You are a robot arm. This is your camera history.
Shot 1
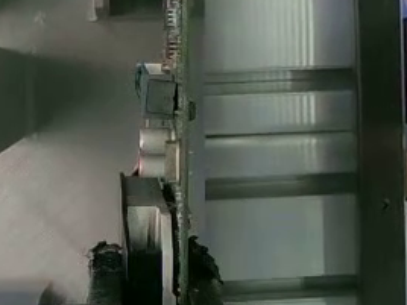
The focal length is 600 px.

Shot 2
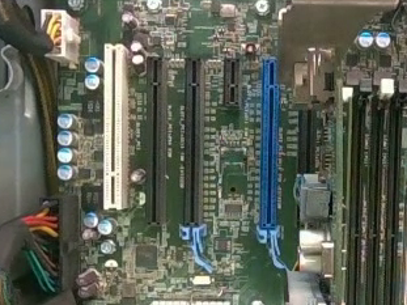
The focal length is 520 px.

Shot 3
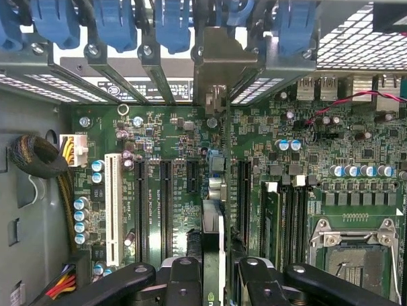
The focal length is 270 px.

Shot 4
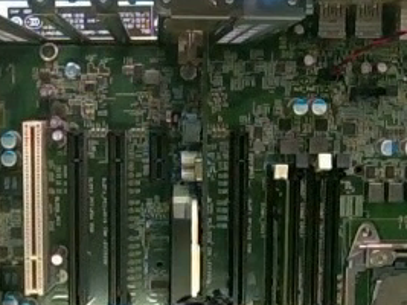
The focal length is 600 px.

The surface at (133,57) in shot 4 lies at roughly 11.8 inches from the camera.
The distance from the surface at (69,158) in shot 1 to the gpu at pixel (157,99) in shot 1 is 3.2 inches.
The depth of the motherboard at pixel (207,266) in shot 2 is 10.6 inches.
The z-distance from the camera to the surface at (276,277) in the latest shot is 12.4 inches.
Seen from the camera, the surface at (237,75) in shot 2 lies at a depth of 11.1 inches.
